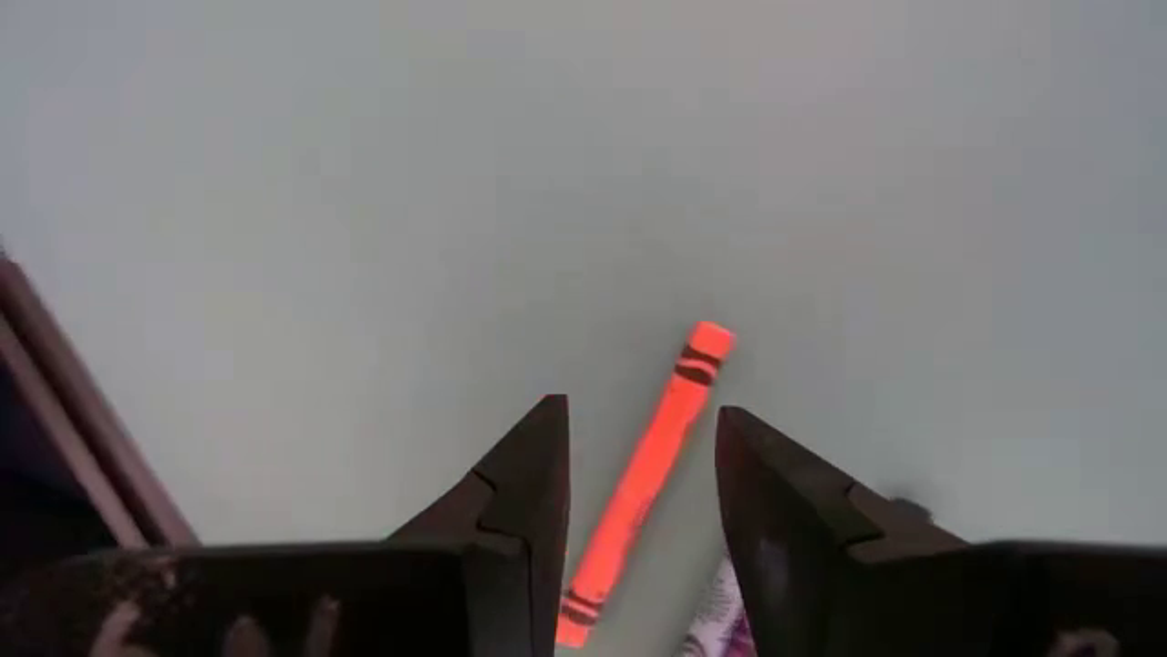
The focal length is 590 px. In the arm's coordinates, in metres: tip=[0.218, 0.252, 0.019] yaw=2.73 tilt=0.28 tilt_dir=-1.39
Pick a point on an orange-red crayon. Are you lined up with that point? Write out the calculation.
Orange-red crayon: pixel (712, 340)
Spot straight below the gripper: (656, 402)
Error right in the image ≈ 0.011 m
Error up in the image ≈ 0.014 m
Image right, in the arm's axes = (cos(yaw), sin(yaw)) = (cos(2.73), sin(2.73)) = (-0.916, 0.400)
Image up, in the arm's axes = (-sin(yaw), cos(yaw)) = (-0.400, -0.916)
Move = error right * image right + error up * image up = 0.011 * (-0.916, 0.400) + 0.014 * (-0.400, -0.916) = (-0.016, -0.008) m
New position = tip + move = (0.218, 0.252) + (-0.016, -0.008) = (0.202, 0.244) m
Distance to move = sqrt((-0.016)^2 + (-0.008)^2) = 0.018 m
Lined up (within 0.02 m)? 0.018 < 0.02, so yes
